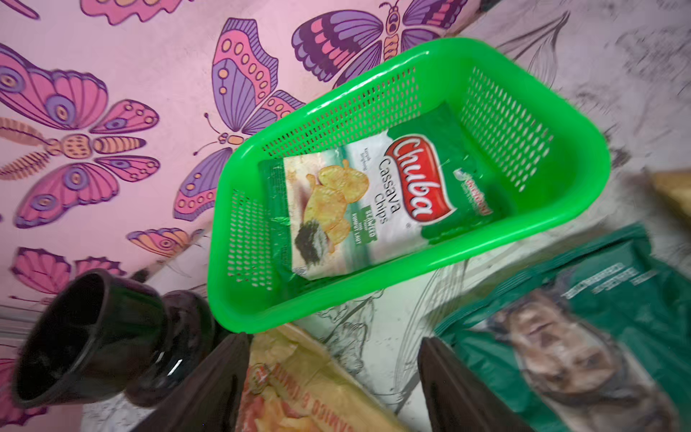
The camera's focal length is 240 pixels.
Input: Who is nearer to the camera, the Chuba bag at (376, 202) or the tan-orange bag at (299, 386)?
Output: The tan-orange bag.
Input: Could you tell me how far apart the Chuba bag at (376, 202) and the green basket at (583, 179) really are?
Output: 183 mm.
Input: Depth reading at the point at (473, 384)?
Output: 70 mm.
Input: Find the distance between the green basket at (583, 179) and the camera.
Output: 169 mm.
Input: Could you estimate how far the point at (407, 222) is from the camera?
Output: 274 mm.
